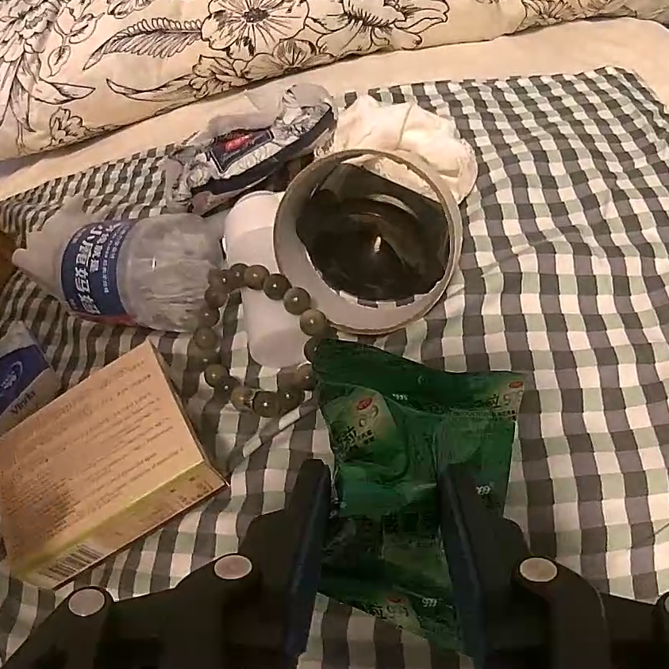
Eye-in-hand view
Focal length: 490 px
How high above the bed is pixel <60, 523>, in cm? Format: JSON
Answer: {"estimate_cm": 3.2}
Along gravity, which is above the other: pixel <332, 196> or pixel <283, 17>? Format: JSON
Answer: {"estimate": "pixel <283, 17>"}
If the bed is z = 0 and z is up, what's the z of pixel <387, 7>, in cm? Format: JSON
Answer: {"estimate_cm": 4.9}
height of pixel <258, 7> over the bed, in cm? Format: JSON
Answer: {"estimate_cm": 7.9}
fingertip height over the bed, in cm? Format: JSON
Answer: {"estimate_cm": 5.3}
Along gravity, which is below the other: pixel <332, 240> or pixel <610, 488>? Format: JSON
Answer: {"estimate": "pixel <610, 488>"}
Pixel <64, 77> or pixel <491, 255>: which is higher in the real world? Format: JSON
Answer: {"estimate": "pixel <64, 77>"}
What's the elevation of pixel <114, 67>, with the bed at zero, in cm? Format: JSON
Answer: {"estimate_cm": 7.6}
